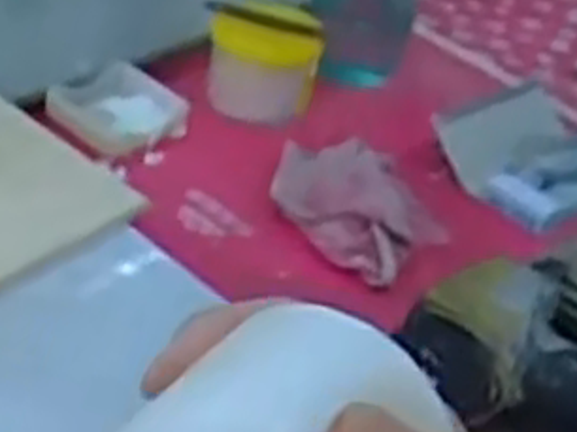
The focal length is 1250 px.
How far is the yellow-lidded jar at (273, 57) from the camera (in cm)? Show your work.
Endpoints: (265, 0), (266, 125)
True size ≈ 9.0 cm
Apparent size = √((266 - 265)² + (125 - 0)²) = 125 px
Distance from the camera = focal length × true size / apparent size = 1250 × 9.0 / 125 = 90.0 cm
